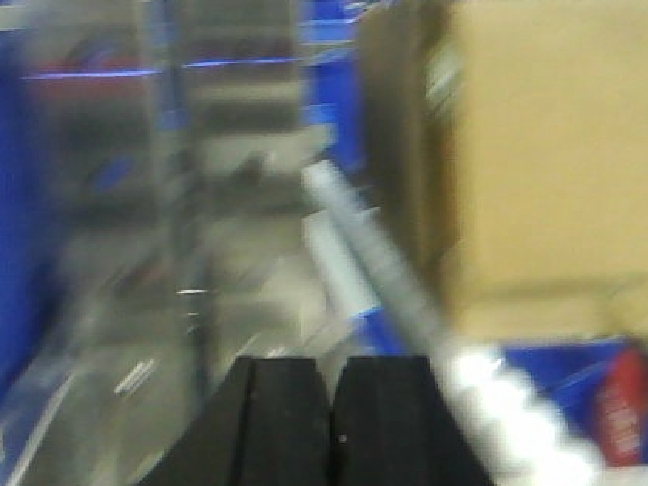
camera-to-point at x=90, y=64 distance: 11.4 inches
camera-to-point at x=475, y=363 distance: 16.2 inches
camera-to-point at x=585, y=215 distance: 16.1 inches
camera-to-point at x=483, y=226 distance: 15.6 inches
